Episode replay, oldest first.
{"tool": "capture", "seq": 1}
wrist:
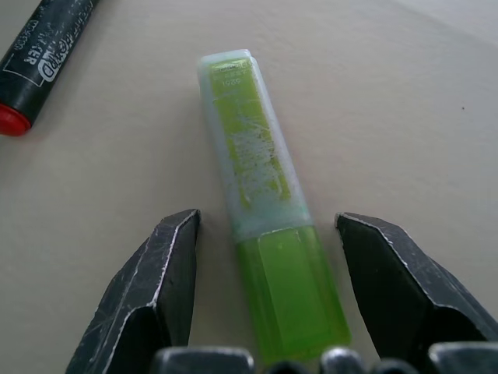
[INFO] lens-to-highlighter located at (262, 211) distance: 9.1 cm
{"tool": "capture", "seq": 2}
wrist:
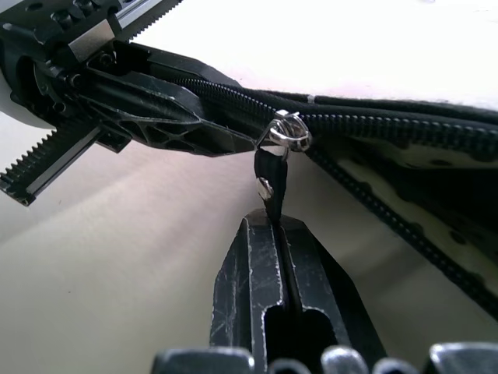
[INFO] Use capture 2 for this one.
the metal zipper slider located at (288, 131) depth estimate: 7.0 cm
